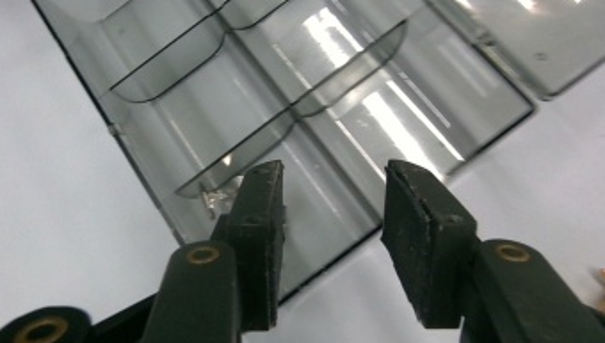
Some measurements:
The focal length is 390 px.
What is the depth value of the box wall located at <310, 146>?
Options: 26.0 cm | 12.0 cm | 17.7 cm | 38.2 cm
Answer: 17.7 cm
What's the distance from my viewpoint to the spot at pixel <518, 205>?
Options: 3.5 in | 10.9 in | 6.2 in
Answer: 6.2 in
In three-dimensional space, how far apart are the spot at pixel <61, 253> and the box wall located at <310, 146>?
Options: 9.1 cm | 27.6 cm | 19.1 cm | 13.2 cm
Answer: 13.2 cm
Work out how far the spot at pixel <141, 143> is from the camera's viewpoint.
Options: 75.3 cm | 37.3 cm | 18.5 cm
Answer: 18.5 cm
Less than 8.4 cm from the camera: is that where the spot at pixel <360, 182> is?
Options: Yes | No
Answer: No
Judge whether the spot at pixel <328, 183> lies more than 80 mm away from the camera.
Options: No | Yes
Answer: Yes
